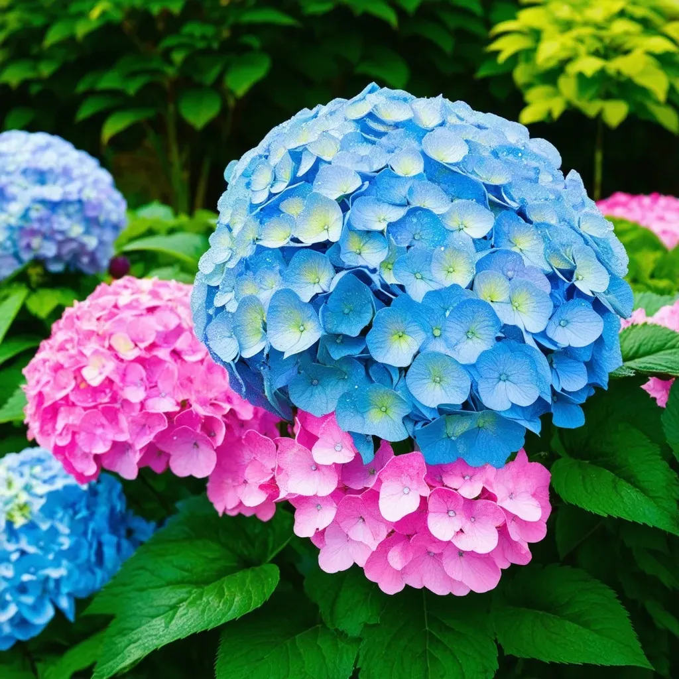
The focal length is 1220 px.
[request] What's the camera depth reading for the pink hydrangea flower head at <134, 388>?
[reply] 651 mm
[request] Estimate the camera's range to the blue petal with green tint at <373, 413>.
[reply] 532 mm
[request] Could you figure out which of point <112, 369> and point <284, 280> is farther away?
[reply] Point <112, 369>
